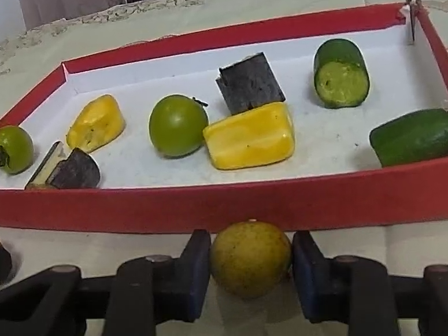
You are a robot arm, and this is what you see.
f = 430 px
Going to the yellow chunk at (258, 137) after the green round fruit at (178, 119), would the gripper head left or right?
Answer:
Right.
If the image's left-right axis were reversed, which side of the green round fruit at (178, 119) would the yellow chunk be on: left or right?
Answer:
Left.
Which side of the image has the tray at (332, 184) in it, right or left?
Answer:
Right.
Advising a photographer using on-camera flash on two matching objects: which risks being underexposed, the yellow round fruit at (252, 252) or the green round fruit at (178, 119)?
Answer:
The green round fruit.
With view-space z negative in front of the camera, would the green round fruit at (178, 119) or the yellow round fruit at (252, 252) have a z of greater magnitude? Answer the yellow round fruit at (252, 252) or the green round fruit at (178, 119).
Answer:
The green round fruit.
